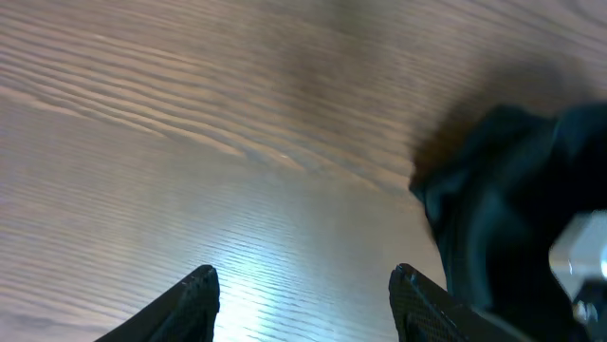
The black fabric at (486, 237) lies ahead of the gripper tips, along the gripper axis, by 0.118 metres.
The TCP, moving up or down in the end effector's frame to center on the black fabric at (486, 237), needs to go 0.077 metres down.
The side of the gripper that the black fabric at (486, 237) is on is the right.
